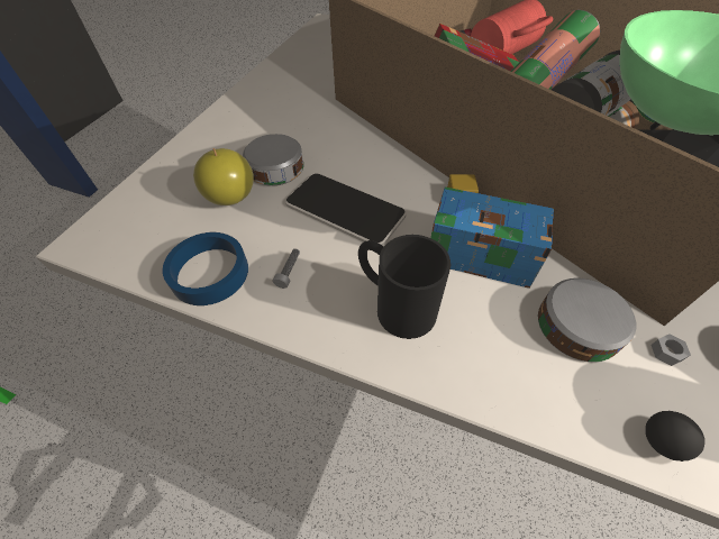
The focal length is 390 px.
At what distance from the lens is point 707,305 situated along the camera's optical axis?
43.7 centimetres

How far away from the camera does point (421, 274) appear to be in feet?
1.398

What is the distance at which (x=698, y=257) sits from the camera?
36.1 centimetres

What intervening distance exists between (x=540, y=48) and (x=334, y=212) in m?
0.324

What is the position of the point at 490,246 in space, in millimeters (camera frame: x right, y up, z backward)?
(141, 25, -423)

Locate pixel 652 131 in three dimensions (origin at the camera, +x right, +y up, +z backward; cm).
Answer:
(46.0, 21.6, -61.9)

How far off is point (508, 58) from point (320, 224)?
1.365 ft

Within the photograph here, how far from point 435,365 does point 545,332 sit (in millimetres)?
121

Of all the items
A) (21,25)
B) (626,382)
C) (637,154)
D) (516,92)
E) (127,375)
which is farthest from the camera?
(21,25)

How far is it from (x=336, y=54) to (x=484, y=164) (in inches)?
12.75

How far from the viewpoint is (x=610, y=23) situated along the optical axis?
25.88 inches

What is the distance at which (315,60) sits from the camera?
81.0 cm

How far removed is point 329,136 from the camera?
645 millimetres

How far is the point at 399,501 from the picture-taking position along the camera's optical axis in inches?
43.08

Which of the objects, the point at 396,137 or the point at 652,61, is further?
the point at 396,137

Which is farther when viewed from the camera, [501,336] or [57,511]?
[57,511]

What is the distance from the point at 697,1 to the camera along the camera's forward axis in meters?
0.562
